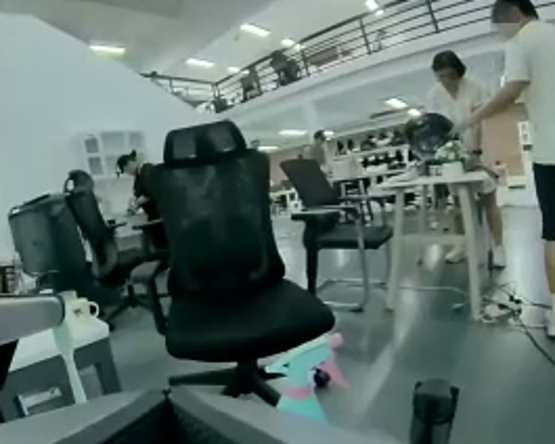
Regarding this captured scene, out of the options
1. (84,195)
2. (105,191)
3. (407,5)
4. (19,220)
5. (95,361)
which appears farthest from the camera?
(407,5)

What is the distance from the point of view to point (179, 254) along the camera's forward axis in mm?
1203

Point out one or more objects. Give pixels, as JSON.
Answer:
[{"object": "spray bottle", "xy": [313, 382]}]

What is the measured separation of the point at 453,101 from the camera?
7.227ft

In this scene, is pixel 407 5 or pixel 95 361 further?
pixel 407 5

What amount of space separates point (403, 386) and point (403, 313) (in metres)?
0.70

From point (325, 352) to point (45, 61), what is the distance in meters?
4.05

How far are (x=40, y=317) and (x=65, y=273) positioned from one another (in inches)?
92.26

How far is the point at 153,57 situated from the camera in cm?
632.3

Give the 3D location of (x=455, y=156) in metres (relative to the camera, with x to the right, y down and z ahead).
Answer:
(0.901, -0.325, 1.602)

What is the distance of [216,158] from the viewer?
1.29m

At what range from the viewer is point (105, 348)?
85.9cm

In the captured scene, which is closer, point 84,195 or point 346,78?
point 84,195

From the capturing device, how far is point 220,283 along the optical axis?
4.105ft

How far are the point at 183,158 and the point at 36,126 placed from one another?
2544mm

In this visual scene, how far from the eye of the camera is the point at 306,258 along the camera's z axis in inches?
44.75

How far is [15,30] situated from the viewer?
2.46 meters

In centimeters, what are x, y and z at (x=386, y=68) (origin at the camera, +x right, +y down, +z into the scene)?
(191.4, -252.5, 526.4)
